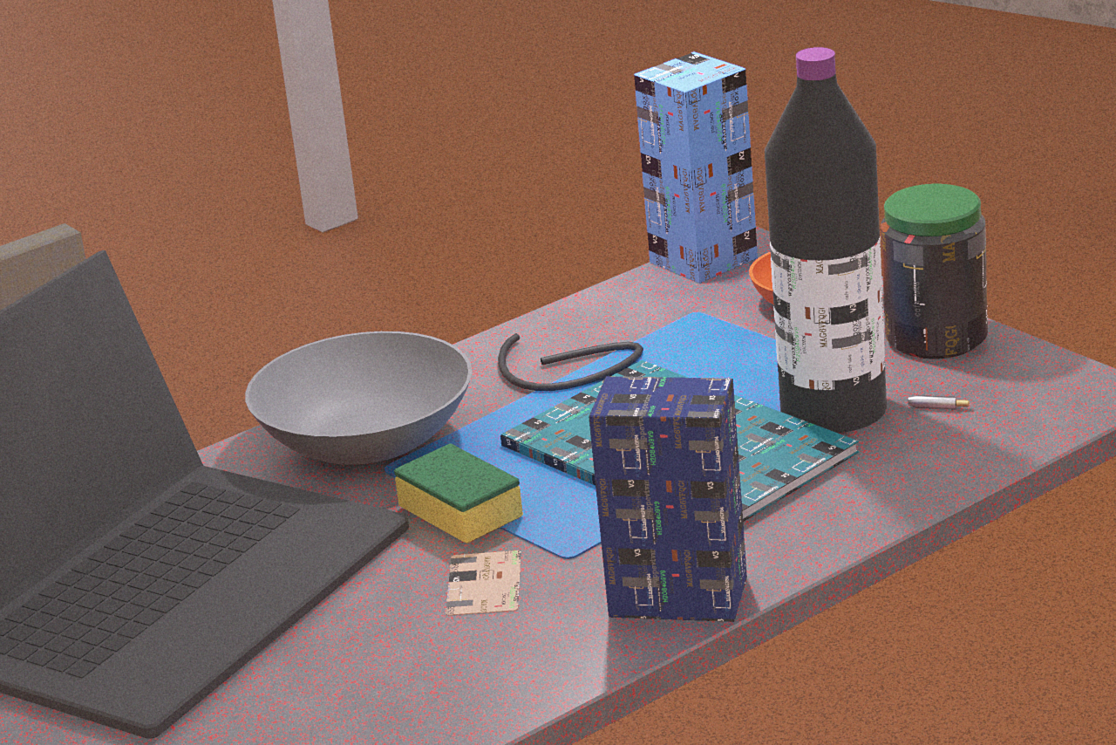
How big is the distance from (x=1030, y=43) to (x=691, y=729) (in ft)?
7.663

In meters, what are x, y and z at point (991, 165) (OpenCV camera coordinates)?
(0.751, -0.359, 4.534)

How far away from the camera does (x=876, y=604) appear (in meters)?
3.312

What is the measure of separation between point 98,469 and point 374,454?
0.724 feet

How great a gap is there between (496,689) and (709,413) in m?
0.247

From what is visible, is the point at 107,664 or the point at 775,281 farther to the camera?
the point at 775,281

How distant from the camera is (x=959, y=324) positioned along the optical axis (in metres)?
2.220

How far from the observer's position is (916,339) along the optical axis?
87.79 inches

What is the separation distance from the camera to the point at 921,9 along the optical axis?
17.315 ft

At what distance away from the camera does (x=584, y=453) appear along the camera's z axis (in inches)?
83.52

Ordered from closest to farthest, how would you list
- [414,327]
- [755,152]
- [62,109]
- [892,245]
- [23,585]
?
1. [23,585]
2. [892,245]
3. [414,327]
4. [755,152]
5. [62,109]

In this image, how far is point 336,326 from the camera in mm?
4196

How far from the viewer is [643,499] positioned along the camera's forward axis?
1866 mm

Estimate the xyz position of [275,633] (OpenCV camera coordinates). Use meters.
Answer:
(-0.208, 0.193, 1.931)

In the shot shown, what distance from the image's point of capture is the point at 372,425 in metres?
2.213

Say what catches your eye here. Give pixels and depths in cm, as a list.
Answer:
- bottle [826,254]: 206.2 cm
- laptop [139,524]: 208.3 cm

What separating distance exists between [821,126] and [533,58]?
323.8 cm

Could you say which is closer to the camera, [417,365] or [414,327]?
[417,365]
